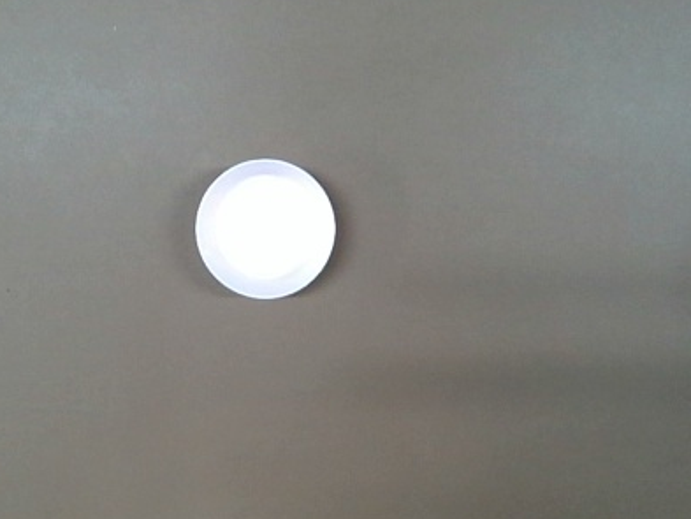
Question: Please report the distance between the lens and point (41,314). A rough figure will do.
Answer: About 62 centimeters

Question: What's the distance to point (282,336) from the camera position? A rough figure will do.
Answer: About 64 centimeters

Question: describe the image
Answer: A single round white dish sits left of center on a plain grayish-brown surface, with soft shadows to the right.

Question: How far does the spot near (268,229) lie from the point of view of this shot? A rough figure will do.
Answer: About 63 centimeters

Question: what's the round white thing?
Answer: It looks like a small shallow bowl or dish seen from above.

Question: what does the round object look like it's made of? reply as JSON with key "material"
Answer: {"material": "smooth white material, possibly plastic or ceramic"}

